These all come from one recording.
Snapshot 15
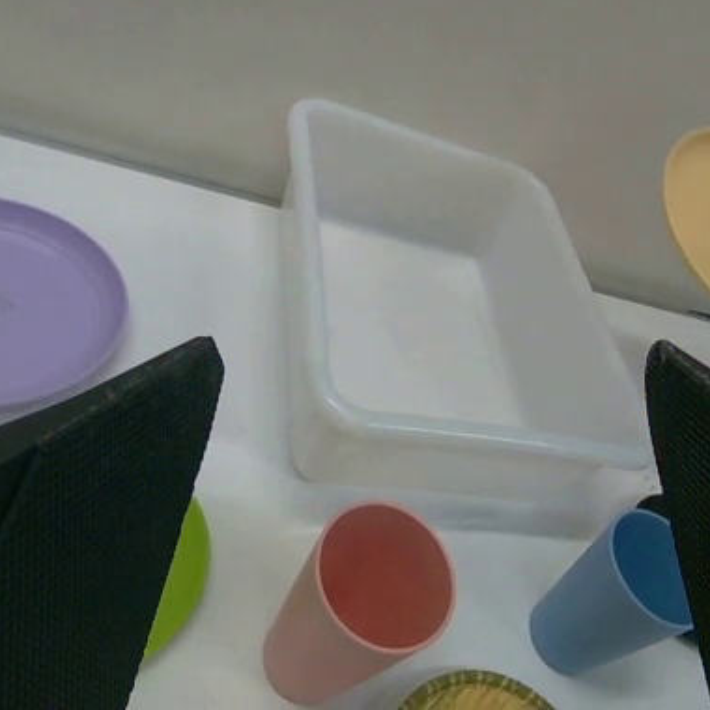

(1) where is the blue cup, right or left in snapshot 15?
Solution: right
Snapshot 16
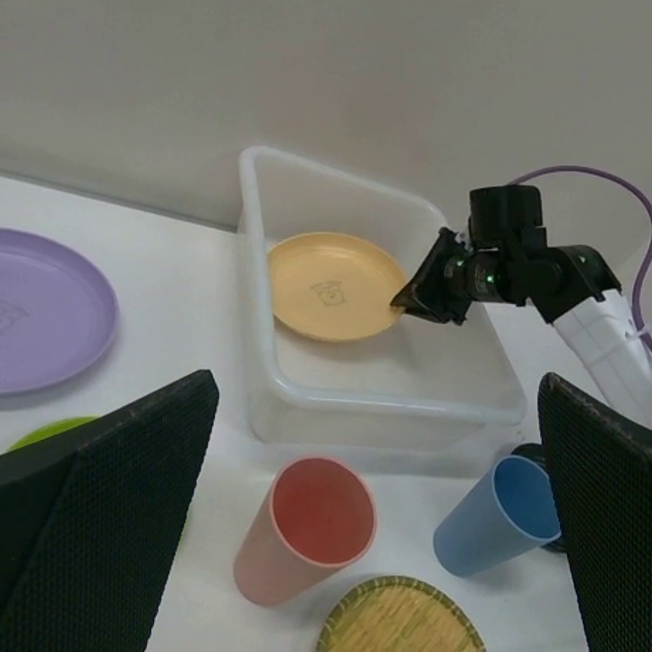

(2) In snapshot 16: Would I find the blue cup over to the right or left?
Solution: right
